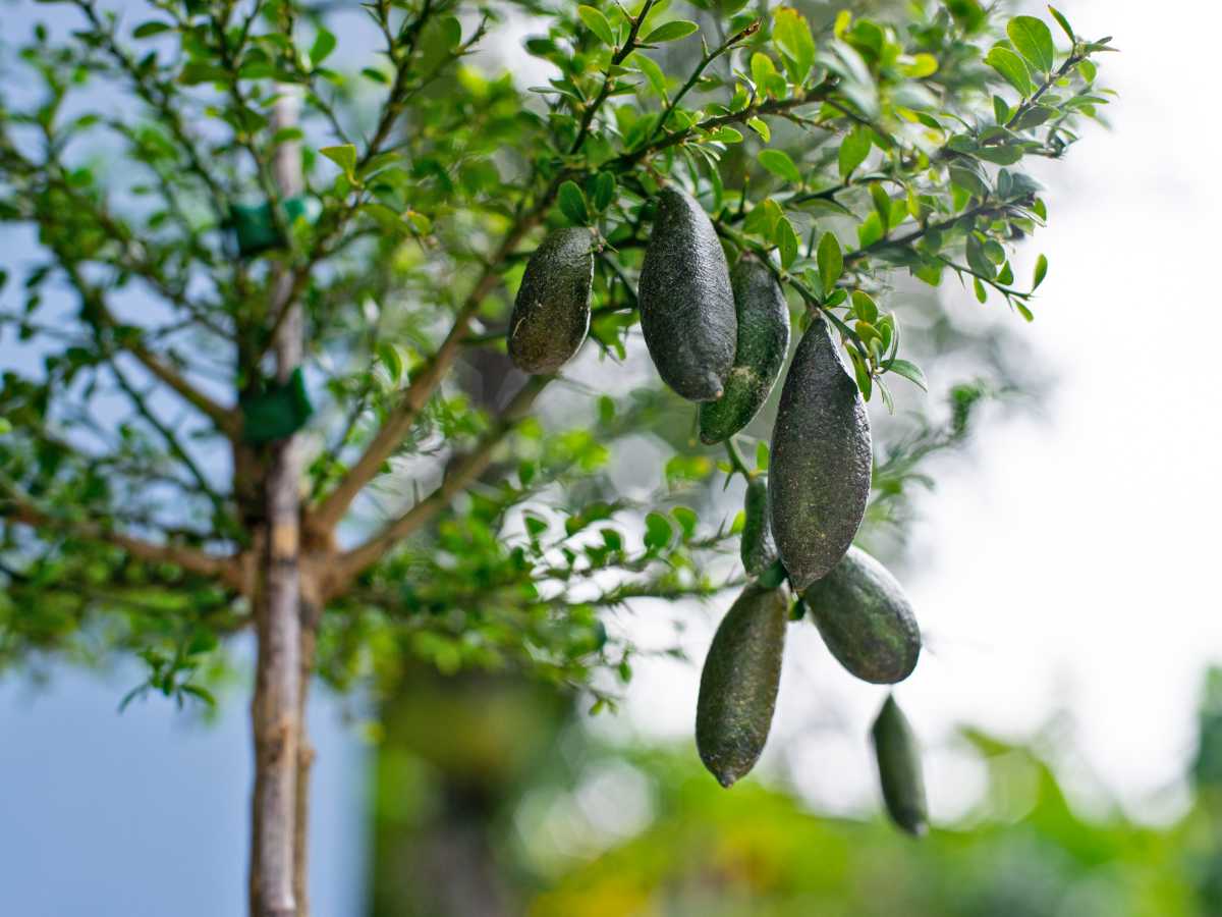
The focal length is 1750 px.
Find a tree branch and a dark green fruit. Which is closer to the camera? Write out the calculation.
Tree branch: at (426, 379), depth ≈ 62.7 cm
Dark green fruit: at (818, 460), depth ≈ 44.9 cm
Depths: 44.9 < 62.7
Closer to the camera: dark green fruit
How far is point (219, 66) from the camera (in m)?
0.615
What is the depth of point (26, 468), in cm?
72.6
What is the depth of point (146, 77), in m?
0.667
